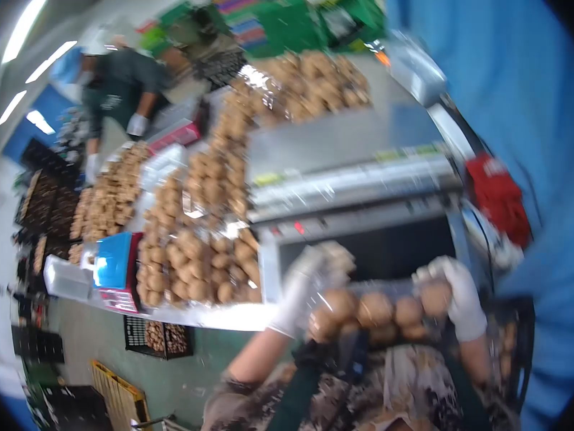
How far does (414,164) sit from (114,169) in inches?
53.03

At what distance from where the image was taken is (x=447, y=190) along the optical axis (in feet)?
1.255

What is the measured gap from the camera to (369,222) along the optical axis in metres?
0.440

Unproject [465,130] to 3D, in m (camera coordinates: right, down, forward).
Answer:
(0.580, -0.276, 0.499)

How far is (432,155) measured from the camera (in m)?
0.392

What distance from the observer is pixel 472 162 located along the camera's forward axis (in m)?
0.468

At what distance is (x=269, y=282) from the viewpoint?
0.473 meters

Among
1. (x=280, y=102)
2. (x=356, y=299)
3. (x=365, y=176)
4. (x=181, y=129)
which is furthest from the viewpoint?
(x=181, y=129)

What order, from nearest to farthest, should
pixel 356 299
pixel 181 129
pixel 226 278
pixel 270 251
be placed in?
1. pixel 356 299
2. pixel 270 251
3. pixel 226 278
4. pixel 181 129

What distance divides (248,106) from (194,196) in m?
0.328

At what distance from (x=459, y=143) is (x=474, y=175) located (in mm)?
119

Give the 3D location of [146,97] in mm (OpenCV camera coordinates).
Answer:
(-726, -613, 844)

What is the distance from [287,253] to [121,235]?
0.656 metres

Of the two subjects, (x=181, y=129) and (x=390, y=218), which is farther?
(x=181, y=129)

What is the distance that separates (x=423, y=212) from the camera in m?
0.410

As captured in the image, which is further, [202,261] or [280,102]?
[280,102]

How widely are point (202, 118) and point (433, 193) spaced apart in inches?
35.75

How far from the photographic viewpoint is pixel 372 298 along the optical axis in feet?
0.892

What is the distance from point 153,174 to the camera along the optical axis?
2.574 feet

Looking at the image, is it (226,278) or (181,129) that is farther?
(181,129)

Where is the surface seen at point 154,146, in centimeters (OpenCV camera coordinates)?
(-64.6, -33.4, 89.3)

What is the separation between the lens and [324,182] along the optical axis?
444 mm

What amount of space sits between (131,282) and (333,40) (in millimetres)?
1592
